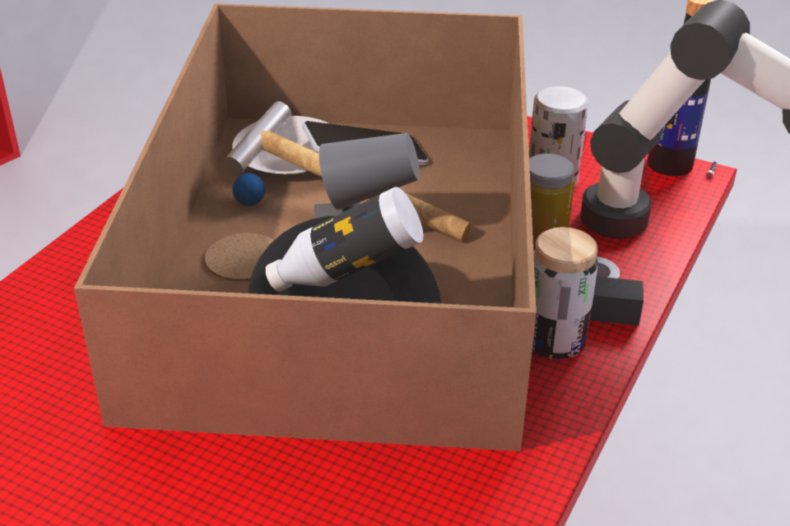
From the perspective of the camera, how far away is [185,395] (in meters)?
1.02

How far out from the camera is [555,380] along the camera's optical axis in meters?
1.11

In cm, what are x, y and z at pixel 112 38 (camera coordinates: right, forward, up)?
(-87.2, 338.7, 69.4)

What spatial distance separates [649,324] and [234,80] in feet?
2.16

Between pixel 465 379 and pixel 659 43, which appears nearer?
pixel 465 379

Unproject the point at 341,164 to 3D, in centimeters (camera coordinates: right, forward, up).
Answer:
(-5.8, 120.5, 10.8)

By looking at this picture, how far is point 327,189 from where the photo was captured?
3.968 ft

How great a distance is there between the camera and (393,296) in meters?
1.15

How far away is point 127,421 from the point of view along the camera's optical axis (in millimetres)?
1050

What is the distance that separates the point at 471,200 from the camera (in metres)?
1.37

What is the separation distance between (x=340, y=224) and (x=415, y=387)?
0.18 m

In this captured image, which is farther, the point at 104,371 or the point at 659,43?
the point at 659,43

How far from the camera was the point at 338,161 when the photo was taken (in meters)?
1.21

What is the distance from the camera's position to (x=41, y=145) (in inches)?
113.30

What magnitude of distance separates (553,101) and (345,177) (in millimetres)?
293

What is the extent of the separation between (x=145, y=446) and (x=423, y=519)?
0.27 m

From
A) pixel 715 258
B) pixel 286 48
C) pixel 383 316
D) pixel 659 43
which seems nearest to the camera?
pixel 383 316
